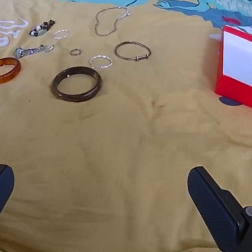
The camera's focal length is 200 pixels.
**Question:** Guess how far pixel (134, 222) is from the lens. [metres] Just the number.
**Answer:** 0.182

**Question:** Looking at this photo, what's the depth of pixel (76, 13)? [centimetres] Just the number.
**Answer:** 46.4

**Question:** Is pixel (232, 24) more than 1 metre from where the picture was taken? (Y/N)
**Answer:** N

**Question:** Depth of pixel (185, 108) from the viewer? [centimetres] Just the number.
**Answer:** 27.9

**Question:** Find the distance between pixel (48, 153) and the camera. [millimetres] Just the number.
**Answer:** 217

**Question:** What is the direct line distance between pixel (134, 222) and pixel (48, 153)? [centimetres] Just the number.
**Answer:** 11.9

